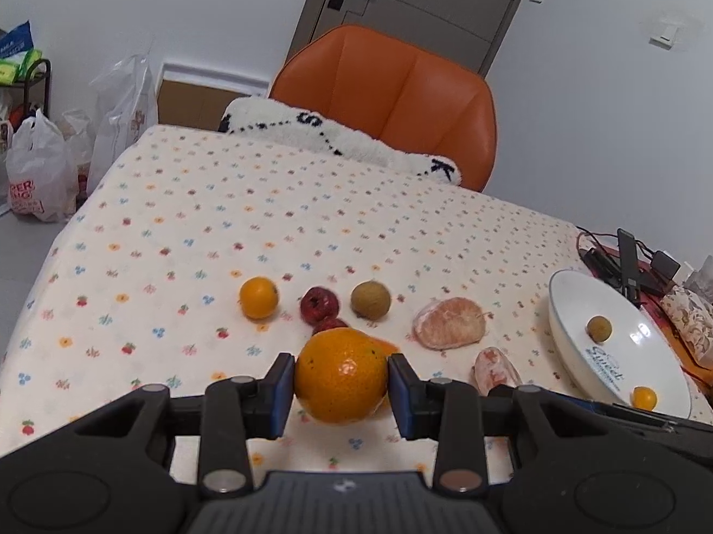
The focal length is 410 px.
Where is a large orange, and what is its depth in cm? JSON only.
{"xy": [341, 375], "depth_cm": 13.5}
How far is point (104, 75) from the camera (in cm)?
110.1
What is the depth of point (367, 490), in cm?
5.8
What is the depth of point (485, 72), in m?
1.66
